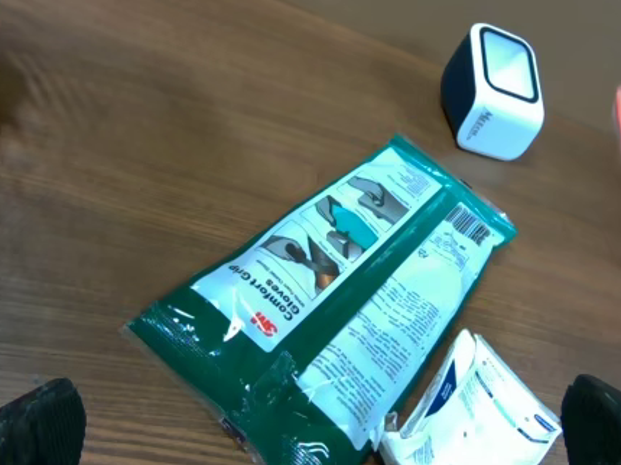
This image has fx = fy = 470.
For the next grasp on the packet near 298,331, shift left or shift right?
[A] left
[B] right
A
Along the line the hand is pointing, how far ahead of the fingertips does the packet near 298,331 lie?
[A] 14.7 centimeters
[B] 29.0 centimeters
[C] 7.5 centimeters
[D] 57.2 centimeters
A
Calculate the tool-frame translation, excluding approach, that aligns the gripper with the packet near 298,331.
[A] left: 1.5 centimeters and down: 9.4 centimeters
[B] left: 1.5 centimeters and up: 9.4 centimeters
A
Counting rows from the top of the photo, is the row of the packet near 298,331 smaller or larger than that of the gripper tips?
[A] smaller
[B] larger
A
